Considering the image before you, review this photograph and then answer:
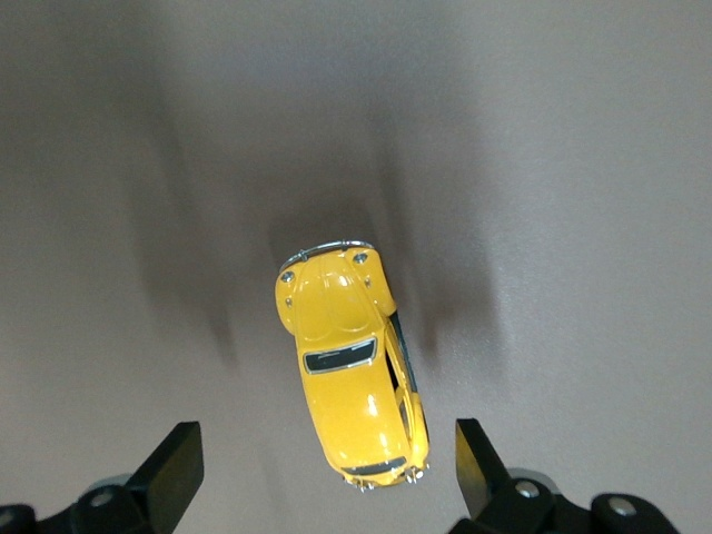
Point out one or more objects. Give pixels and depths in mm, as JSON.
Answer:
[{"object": "car", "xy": [350, 358], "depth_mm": 145}]

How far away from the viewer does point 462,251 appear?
7.11 inches

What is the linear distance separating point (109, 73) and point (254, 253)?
0.316ft

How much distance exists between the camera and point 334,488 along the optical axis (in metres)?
0.206

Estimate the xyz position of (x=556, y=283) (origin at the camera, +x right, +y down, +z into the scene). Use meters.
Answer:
(0.083, 0.006, 0.180)

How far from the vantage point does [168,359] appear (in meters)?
0.201

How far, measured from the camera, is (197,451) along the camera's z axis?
0.145 metres

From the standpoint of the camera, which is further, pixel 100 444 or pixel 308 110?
pixel 100 444

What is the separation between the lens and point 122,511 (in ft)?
0.321

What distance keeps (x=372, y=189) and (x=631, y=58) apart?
0.362 ft

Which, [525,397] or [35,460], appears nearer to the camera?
[525,397]

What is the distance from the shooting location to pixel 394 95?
172 mm

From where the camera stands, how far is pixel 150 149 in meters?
0.184

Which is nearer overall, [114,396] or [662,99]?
[662,99]

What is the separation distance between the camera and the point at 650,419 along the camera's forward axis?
187mm

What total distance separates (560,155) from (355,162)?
0.269 feet

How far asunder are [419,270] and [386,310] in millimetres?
39

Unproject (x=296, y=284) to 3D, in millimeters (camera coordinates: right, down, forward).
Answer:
(-22, 5, 150)
